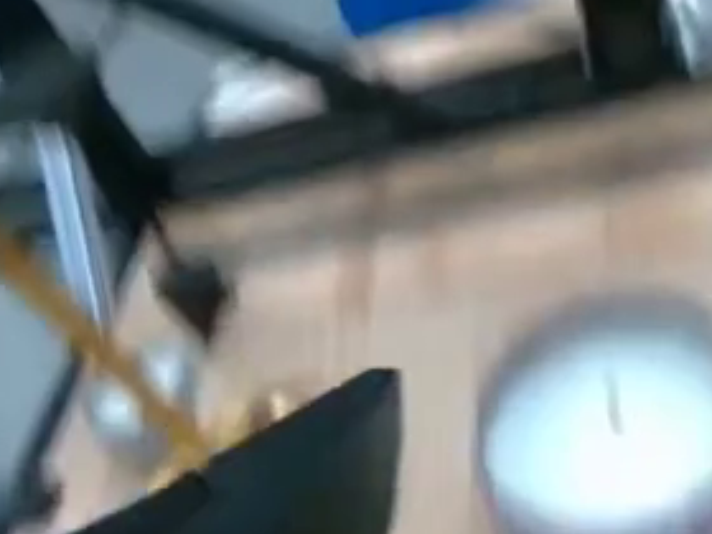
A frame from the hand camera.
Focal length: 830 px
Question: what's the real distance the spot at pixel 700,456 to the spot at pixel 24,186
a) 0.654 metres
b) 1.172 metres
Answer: a

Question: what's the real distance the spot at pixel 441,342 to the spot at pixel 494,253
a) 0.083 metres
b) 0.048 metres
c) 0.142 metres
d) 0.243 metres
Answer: d

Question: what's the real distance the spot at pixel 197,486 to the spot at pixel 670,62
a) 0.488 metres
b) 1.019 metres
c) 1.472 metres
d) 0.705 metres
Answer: a

